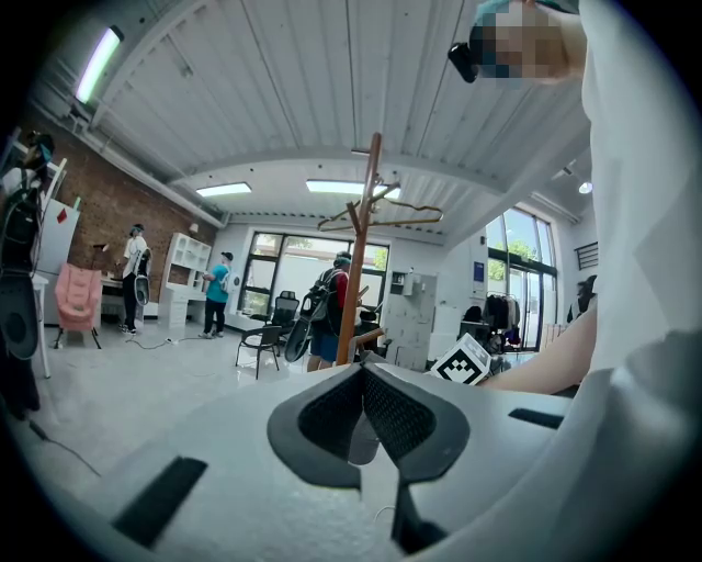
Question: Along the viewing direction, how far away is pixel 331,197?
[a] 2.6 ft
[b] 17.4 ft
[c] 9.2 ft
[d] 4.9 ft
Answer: [c] 9.2 ft

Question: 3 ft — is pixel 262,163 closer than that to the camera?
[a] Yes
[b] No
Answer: [b] No

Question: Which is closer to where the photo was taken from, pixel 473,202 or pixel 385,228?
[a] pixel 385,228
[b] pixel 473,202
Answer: [b] pixel 473,202

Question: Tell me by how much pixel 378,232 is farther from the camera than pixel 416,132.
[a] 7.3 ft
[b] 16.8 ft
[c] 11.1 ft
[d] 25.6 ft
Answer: [a] 7.3 ft

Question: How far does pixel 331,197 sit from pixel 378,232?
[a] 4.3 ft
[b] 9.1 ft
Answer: [a] 4.3 ft

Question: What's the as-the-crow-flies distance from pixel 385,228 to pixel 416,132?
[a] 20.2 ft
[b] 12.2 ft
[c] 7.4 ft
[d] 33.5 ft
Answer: [c] 7.4 ft

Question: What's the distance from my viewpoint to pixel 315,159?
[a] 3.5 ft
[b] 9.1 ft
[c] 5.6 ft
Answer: [c] 5.6 ft

